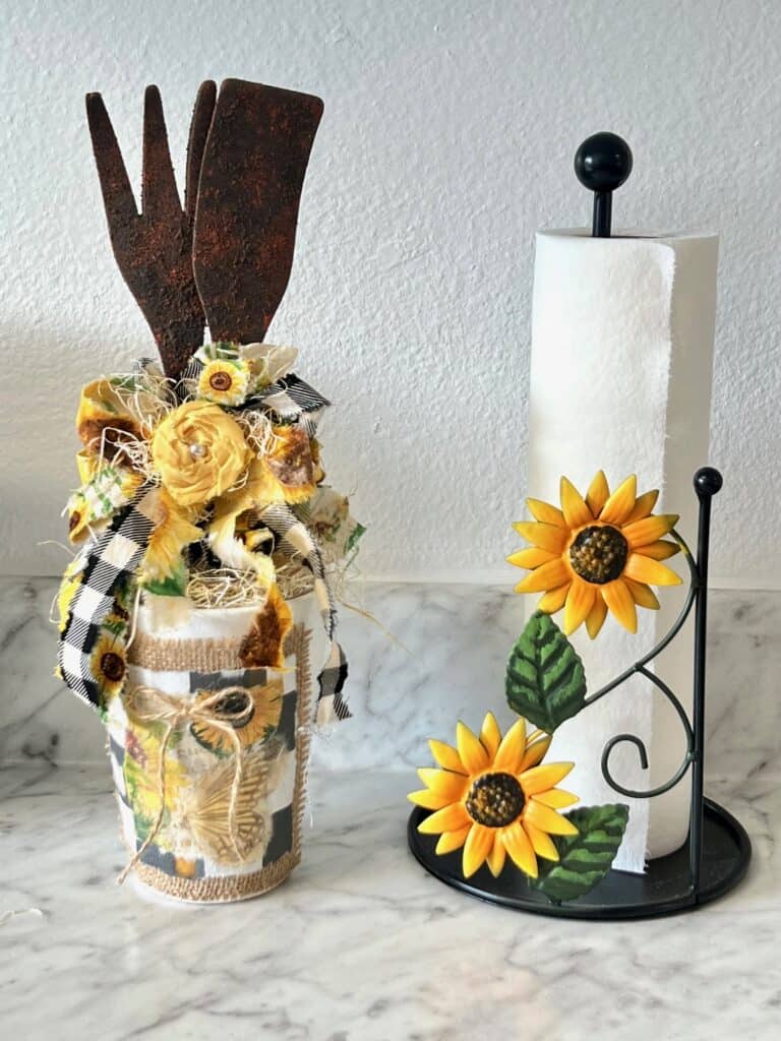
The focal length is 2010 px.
(1) the white paper towel at 625,428 further than 2000 mm from cam
Reply YES or NO.
Solution: NO
(2) Camera-to-black metal rod at 698,717 range?
Solution: 896 mm
(3) camera to the rusty metal fork at 158,222 distance pls
Solution: 897 mm
(4) I'd like the distance from the camera to the sunflower fabric bow at 195,502.
Solution: 872 mm
(5) How far off is the point at 419,380 from whoever took this picture?
Solution: 1025 mm
(6) Estimate the distance between the camera and the point at 224,856.
Solution: 905 mm
(7) What's the depth of the point at 635,715 in this frame?
Solution: 920 mm
